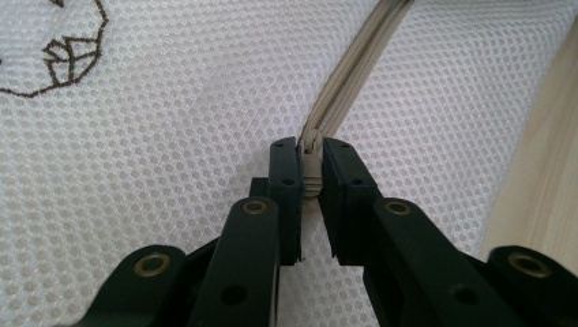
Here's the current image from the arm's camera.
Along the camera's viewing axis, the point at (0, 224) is 0.101 meters out.
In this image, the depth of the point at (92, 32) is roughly 0.118 meters.
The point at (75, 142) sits 0.109 meters from the camera.
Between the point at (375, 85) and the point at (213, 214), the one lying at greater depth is the point at (375, 85).
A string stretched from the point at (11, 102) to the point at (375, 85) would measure 0.145 meters.
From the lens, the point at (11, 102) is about 0.109 meters away.
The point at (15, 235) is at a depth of 0.101 meters.
